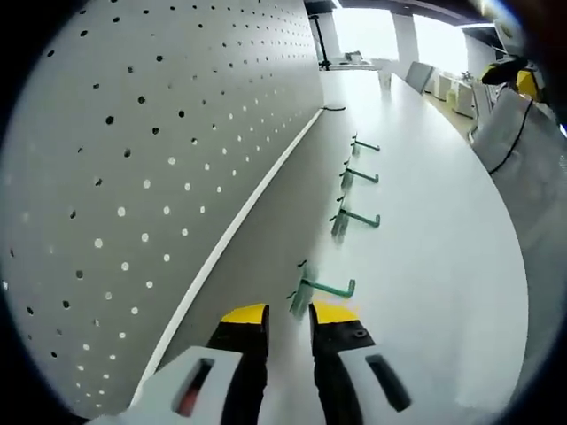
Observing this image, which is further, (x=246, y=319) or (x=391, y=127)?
(x=391, y=127)

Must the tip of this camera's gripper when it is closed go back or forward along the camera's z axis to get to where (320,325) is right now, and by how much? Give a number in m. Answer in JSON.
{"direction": "back", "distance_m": 0.048}

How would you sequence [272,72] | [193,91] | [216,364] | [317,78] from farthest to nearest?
[317,78]
[272,72]
[193,91]
[216,364]

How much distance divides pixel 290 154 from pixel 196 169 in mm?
174

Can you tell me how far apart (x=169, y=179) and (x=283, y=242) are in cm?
11.0

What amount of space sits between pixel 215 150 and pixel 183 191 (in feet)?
0.157

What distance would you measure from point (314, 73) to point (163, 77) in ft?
1.231

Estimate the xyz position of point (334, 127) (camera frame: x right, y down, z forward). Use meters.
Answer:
(0.092, -0.170, 0.325)

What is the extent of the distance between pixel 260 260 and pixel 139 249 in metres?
0.102

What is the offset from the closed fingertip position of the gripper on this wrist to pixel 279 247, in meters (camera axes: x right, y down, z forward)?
(-0.004, -0.023, 0.042)

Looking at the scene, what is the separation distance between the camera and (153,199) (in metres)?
0.104

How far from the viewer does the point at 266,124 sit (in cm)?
21.2

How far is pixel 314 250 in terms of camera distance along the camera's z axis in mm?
157

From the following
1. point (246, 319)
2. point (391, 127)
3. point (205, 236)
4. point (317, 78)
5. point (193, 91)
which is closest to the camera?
point (246, 319)

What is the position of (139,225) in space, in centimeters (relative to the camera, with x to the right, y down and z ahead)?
(-9.7, 0.6, 9.6)

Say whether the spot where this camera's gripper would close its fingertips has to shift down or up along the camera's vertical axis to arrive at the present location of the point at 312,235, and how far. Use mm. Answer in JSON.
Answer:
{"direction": "up", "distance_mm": 33}

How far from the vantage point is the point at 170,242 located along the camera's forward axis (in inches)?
4.79

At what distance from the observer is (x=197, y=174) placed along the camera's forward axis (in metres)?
0.137

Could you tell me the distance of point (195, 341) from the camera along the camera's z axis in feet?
0.380

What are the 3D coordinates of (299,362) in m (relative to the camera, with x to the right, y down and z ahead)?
(0.009, 0.098, 0.097)

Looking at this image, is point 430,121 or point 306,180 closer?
point 306,180

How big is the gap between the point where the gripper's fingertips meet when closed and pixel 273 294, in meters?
0.018

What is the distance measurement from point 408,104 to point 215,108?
0.569 meters

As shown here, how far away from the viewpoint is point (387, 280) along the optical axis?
12.4 centimetres

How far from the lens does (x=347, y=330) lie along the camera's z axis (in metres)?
0.072

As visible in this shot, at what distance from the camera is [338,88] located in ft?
2.052
